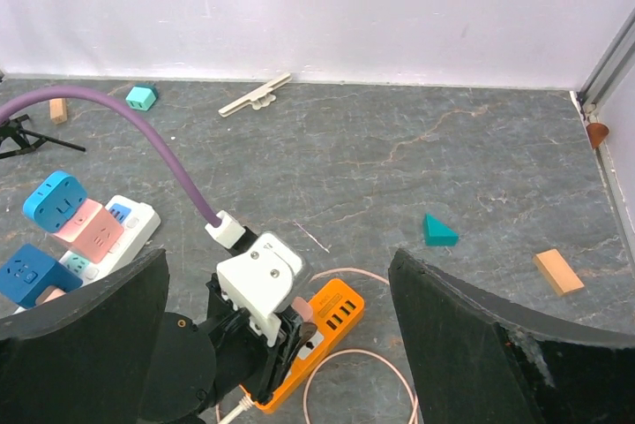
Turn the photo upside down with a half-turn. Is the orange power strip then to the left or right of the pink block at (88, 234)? left
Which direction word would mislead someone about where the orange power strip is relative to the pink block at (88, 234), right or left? left
